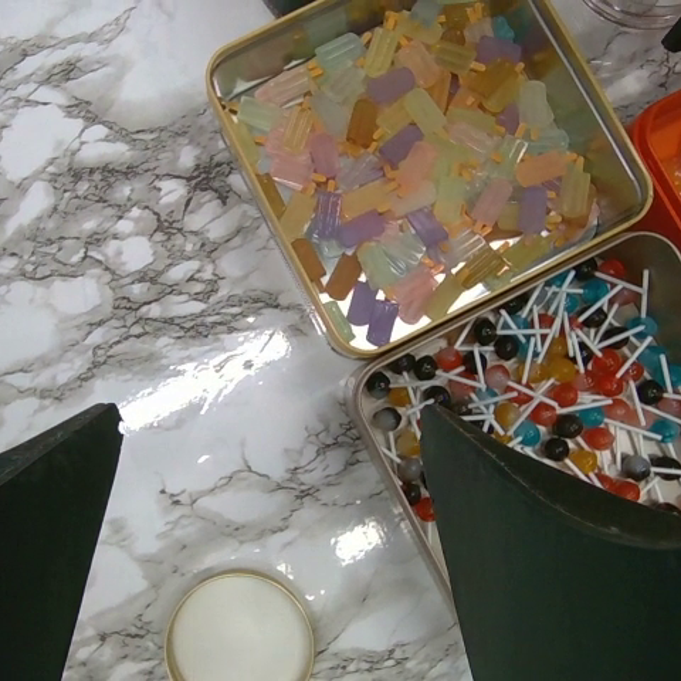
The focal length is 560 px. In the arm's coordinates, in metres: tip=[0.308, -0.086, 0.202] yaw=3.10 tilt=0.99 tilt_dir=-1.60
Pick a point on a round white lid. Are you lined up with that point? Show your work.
Round white lid: pixel (240, 627)
Spot straight below the gripper: (283, 414)
Gap right in the image: about -0.026 m
Gap up in the image: about -0.123 m
Image right, in the arm's axes = (cos(yaw), sin(yaw)) = (cos(3.10), sin(3.10)) = (-0.999, 0.042)
Image up, in the arm's axes = (-sin(yaw), cos(yaw)) = (-0.042, -0.999)
Move = gap right * image right + gap up * image up = -0.026 * (-0.999, 0.042) + (-0.123) * (-0.042, -0.999) = (0.031, 0.122) m
Goal = tip + move = (0.308, -0.086) + (0.031, 0.122) = (0.339, 0.036) m
Distance to move = sqrt(0.031^2 + 0.122^2) = 0.126 m
Lined up (within 0.02 m)? 0.126 >= 0.02, so no
